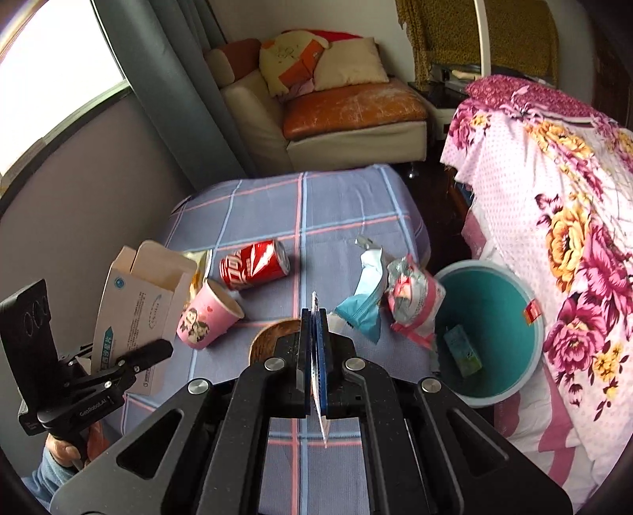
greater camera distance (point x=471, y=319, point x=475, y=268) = point x=471, y=319
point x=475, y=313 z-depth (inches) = 17.0
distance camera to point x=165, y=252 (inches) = 7.0
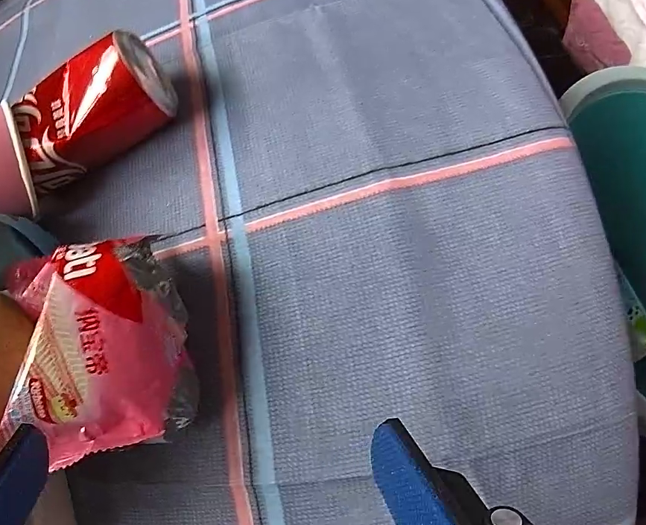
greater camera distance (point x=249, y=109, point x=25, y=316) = point x=249, y=109
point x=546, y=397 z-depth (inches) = 5.8
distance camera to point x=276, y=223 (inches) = 7.6
